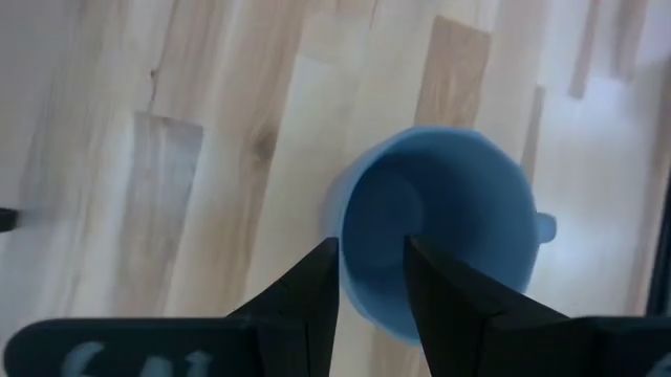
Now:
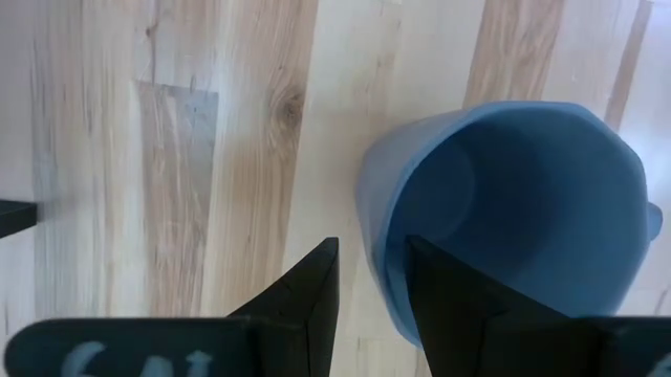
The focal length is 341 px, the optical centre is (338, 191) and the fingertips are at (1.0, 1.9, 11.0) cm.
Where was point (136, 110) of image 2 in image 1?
[131, 135]
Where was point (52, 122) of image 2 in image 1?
[52, 139]
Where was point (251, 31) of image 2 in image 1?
[237, 82]
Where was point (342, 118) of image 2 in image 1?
[307, 153]
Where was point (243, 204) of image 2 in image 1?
[215, 223]
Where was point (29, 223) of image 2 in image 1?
[6, 228]
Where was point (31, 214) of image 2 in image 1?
[11, 219]
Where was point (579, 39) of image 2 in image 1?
[496, 109]
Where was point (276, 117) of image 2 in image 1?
[251, 150]
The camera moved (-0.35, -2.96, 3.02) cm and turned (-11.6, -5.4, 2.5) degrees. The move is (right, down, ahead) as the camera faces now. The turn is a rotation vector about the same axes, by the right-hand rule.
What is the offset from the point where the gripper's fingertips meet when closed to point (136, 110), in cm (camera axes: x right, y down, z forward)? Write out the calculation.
Match in image 1: (131, 135)
Lens distortion: small
Corrected for the turn = (131, 135) rotated by (11.6, 5.4, -2.5) degrees = (160, 74)
Parallax in y = 74 - 110 = -36 px
Pixels from centre = 74 - 191 = -117 px
Depth = (focal length · move down - pixels from centre · move ahead) / parallax = (341 · (-2.96) - (-117) · 3.02) / (-36) = (-1009.36 - (-353.34)) / (-36) = -656.02 / (-36) = 18.2 cm
Right of the camera = (x - centre x) · depth / focal length = (136 - 338) · 18.2 / 341 = -10.8 cm
Down from the camera = (y - centre y) · depth / focal length = (110 - 191) · 18.2 / 341 = -4.3 cm
Offset = (right, down, depth) - fingertips = (-10.8, -4.3, 18.2) - (1.0, 1.9, 11.0) = (-11.8, -6.2, 7.2) cm
Between the fingers? no
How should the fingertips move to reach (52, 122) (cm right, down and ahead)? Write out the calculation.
Match in image 1: (52, 139)
Lens distortion: small
Corrected for the turn = (52, 139) rotated by (11.6, 5.4, -2.5) degrees = (88, 84)
Parallax in y = 84 - 122 = -38 px
Pixels from centre = 84 - 191 = -107 px
Depth = (focal length · move down - pixels from centre · move ahead) / parallax = (341 · (-2.96) - (-107) · 3.02) / (-38) = (-1009.36 - (-323.14)) / (-38) = -686.22 / (-38) = 18.1 cm
Right of the camera ≈ -15.4 cm
Down from the camera ≈ -3.8 cm
Offset = (right, down, depth) - fingertips = (-15.4, -3.8, 18.1) - (1.0, 1.9, 11.0) = (-16.4, -5.7, 7.1) cm
Between the fingers? no
